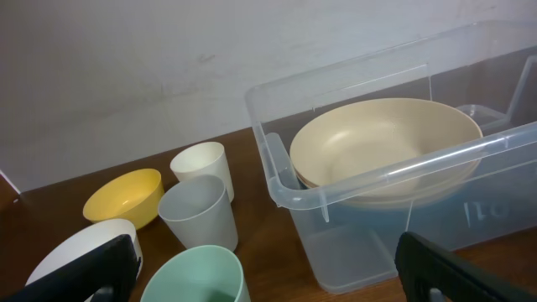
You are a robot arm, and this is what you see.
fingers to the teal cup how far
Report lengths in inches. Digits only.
6.6
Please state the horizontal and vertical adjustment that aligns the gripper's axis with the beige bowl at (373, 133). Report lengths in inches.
right: 5.9, then down: 3.1
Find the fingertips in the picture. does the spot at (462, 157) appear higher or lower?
higher
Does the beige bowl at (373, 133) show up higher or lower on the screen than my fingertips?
higher
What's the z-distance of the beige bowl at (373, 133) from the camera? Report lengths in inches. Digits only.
15.6
